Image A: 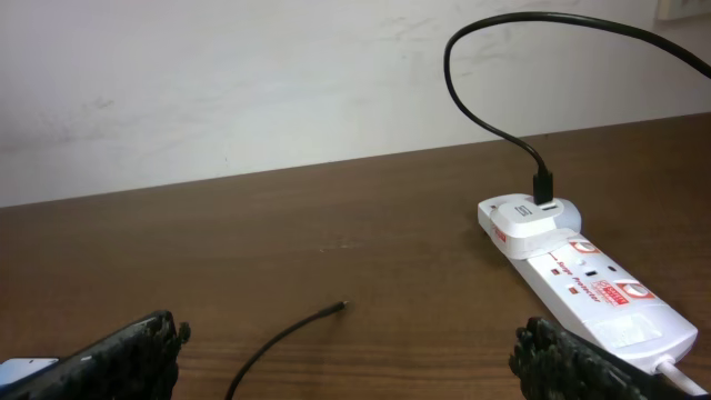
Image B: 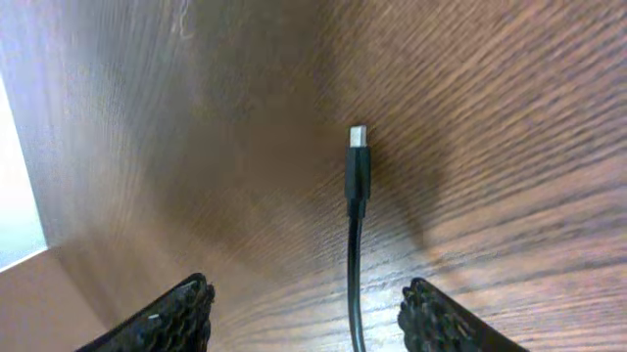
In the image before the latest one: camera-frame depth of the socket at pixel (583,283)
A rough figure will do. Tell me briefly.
Depth: 27 centimeters.

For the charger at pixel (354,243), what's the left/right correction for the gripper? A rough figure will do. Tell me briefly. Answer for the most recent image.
Looks like 2 centimeters right.

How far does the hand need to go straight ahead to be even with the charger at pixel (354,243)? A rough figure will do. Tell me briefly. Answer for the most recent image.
Around 3 centimeters forward.

